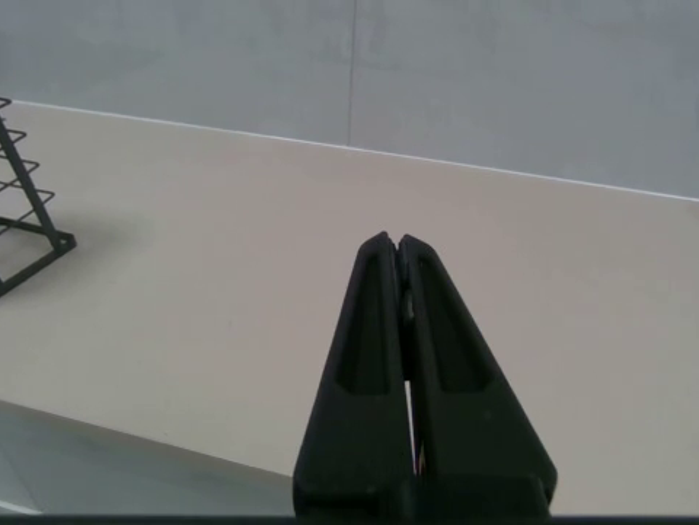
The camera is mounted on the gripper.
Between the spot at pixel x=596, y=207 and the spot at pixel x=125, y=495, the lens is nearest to the spot at pixel x=125, y=495.
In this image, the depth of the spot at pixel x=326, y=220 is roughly 56.0cm.
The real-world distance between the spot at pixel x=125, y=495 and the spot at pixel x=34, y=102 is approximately 76.1cm.
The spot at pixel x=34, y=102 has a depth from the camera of 86.6cm.
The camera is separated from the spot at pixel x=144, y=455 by 37.3cm.
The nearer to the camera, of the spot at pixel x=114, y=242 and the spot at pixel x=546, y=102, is the spot at pixel x=114, y=242.
